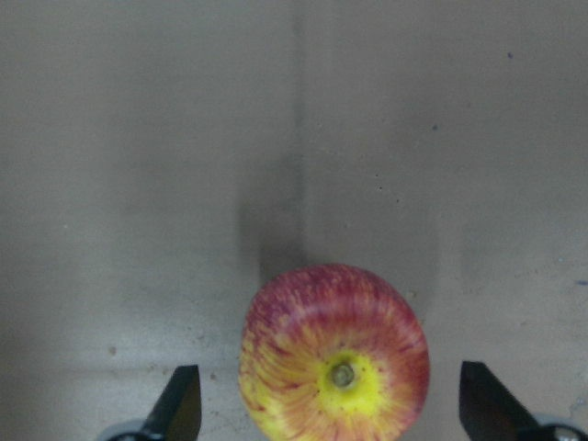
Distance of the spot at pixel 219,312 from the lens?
189 mm from the camera.
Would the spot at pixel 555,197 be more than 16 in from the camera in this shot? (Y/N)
N
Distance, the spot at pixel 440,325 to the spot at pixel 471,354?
It comes to 20 mm.
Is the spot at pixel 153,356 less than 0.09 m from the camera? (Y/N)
N
